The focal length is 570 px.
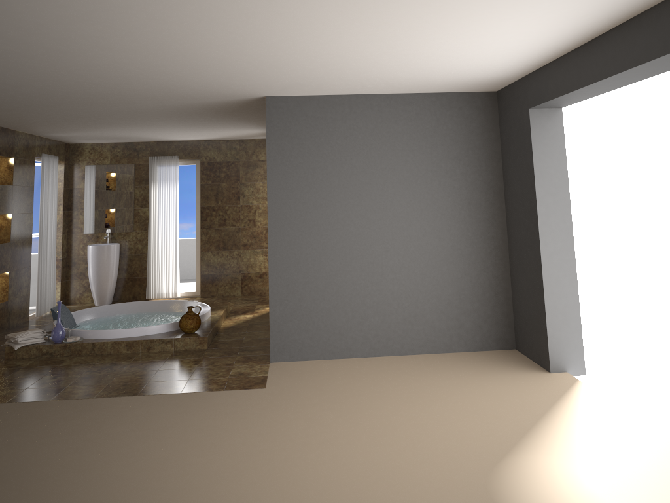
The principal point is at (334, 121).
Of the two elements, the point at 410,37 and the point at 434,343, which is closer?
the point at 410,37

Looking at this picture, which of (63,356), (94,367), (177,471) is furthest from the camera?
(63,356)

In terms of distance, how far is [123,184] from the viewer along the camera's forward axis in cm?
907

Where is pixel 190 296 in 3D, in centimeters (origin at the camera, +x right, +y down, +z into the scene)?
(-230, 279, 903)

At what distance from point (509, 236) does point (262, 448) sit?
3092 mm

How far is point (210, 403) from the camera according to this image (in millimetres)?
4230

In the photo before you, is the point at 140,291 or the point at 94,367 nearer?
the point at 94,367

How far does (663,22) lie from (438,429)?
281 centimetres

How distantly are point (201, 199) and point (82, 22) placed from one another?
6.29 meters

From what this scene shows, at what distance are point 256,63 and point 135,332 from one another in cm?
348

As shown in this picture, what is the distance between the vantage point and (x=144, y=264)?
29.3 feet

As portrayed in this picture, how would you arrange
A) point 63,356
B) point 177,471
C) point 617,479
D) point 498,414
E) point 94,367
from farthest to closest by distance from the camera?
1. point 63,356
2. point 94,367
3. point 498,414
4. point 177,471
5. point 617,479

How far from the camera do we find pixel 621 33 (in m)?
3.52

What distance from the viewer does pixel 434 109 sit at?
566 cm

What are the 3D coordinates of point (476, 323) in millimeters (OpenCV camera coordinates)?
(1346, 1925, 5398)

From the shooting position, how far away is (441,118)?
565 centimetres

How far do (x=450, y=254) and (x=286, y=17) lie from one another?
10.7 ft

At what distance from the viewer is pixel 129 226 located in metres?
8.98

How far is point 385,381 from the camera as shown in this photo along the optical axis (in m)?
4.58

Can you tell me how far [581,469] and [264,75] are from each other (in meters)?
3.35

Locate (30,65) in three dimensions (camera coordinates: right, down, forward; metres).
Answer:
(-2.19, -0.40, 4.06)

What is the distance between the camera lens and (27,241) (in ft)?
24.9

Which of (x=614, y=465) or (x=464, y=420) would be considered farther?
(x=464, y=420)
